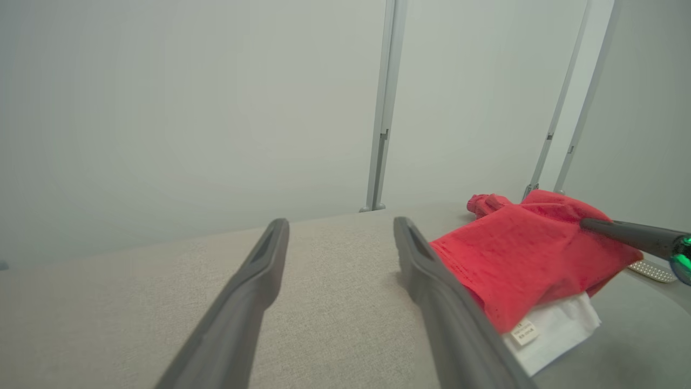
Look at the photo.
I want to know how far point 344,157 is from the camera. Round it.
~0.83 m.
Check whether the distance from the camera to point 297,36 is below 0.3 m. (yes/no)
No.
